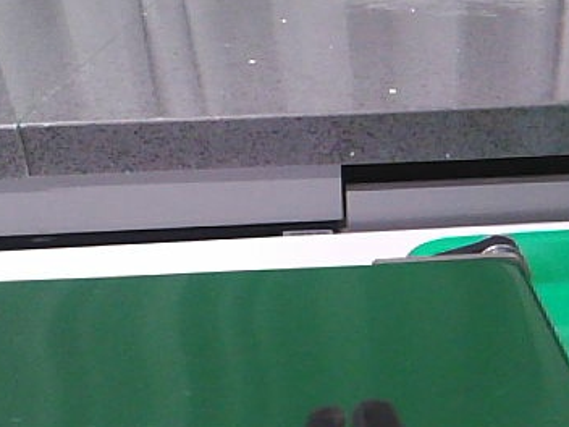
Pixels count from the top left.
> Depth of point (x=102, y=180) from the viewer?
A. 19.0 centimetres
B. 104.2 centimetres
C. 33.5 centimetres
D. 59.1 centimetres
D
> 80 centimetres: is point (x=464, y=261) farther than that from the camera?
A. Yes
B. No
B
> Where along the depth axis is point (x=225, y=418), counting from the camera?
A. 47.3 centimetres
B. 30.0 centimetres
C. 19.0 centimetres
B
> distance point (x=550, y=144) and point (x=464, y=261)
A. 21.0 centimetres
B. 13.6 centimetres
A
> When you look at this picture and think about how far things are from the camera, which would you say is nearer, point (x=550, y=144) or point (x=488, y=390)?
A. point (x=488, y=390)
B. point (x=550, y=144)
A
